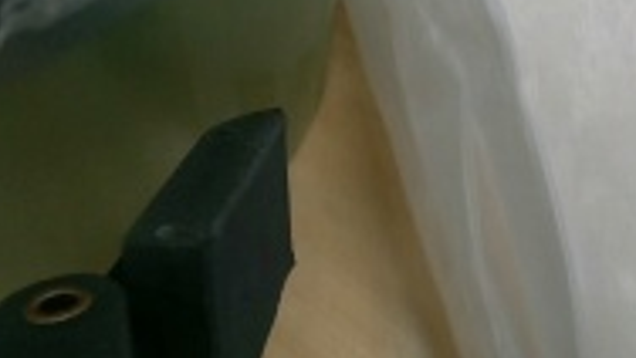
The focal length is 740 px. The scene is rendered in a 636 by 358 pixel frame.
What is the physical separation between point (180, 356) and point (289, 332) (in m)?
0.070

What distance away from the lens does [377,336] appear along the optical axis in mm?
138

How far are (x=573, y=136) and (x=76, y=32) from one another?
0.109m

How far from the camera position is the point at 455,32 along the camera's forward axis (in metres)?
0.176

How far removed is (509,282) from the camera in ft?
0.462

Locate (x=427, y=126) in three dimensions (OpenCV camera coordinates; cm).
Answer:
(2.5, -1.2, 16.1)

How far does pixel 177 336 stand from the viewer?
71mm

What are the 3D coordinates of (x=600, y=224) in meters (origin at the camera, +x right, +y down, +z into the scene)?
(0.058, 0.009, 0.145)

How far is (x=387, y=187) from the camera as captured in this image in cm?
15.4

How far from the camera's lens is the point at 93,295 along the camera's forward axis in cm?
6.8

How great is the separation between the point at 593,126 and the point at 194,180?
0.355 feet

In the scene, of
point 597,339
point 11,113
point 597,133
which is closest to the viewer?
point 11,113

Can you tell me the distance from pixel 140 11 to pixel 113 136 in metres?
0.022

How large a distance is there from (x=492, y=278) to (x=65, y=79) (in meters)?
0.087

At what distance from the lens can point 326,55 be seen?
0.161m

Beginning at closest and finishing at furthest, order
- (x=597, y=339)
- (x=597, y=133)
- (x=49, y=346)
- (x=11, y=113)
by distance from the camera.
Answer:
(x=49, y=346), (x=11, y=113), (x=597, y=339), (x=597, y=133)

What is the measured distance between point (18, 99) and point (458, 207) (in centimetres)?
8.9

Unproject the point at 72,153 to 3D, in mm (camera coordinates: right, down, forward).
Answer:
(-32, -4, 104)

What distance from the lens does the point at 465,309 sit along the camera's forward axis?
0.139 m

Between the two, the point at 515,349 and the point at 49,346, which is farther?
the point at 515,349

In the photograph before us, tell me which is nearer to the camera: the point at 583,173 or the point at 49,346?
the point at 49,346

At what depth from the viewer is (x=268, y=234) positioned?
3.44 inches
